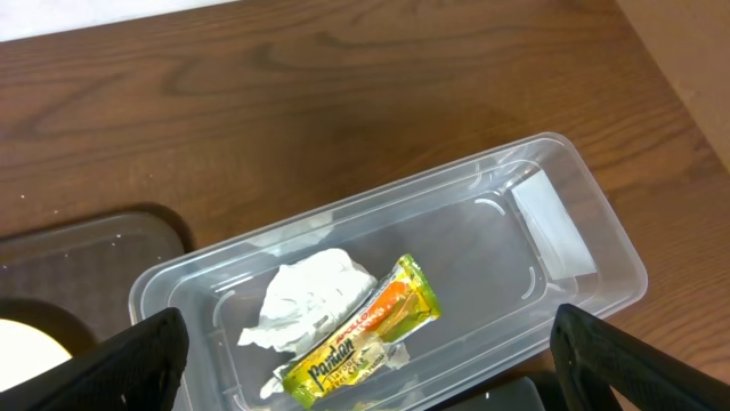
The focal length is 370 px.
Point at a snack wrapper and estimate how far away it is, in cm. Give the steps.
Location: (402, 308)
Edges: (347, 321), (385, 360)
Apparent size = √((385 − 347)² + (360 − 321)²) = 54 px
Actual size ≈ 4.3 cm
Depth = focal length × actual size ÷ apparent size = 370 × 4.3 ÷ 54 = 29.5 cm
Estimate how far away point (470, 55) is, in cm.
41.4
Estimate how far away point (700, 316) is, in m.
0.351
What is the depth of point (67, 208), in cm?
32.1
